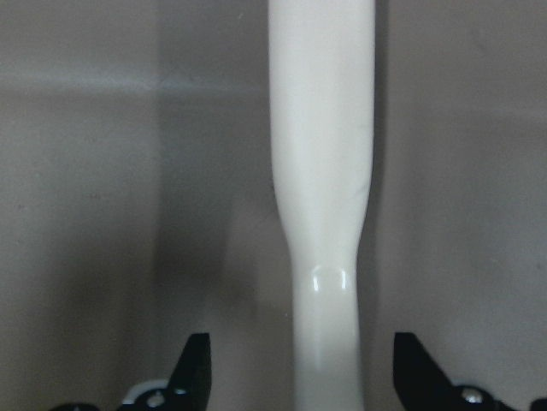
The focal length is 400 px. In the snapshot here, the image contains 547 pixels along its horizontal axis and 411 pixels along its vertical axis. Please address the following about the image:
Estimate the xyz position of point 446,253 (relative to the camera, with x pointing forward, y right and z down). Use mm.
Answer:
(202, 87, 23)

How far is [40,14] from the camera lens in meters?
0.19

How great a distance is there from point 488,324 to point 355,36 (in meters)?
0.16

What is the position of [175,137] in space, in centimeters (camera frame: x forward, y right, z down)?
(19.5, -4.9, -3.4)

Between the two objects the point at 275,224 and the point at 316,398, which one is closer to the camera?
the point at 316,398

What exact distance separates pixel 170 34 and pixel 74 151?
74 mm

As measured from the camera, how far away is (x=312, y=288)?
0.14m

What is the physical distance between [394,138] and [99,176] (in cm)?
14.8

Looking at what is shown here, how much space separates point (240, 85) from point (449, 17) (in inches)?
4.31

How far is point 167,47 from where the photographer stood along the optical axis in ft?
0.64

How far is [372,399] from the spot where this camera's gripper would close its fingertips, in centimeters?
7.1

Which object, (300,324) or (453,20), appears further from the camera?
(453,20)

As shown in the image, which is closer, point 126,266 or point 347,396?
point 347,396

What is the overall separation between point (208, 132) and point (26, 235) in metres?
0.10

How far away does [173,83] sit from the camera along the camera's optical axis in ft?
0.64

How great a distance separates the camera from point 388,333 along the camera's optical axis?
203 millimetres

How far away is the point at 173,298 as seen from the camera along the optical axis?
199mm

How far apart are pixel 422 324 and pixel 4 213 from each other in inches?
8.53

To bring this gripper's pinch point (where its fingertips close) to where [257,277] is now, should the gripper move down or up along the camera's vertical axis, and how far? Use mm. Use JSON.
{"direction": "up", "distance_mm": 22}

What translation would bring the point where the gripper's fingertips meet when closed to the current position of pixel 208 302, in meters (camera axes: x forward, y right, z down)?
(0.039, -0.046, -0.010)

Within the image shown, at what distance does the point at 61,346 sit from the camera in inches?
7.80

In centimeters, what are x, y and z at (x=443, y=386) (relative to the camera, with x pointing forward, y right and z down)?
(11.4, 4.8, 5.2)

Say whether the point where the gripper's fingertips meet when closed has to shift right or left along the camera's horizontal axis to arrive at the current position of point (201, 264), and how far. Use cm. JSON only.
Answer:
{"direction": "left", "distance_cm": 5.0}

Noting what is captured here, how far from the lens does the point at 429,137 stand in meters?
0.20

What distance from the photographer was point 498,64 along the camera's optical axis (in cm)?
19.9
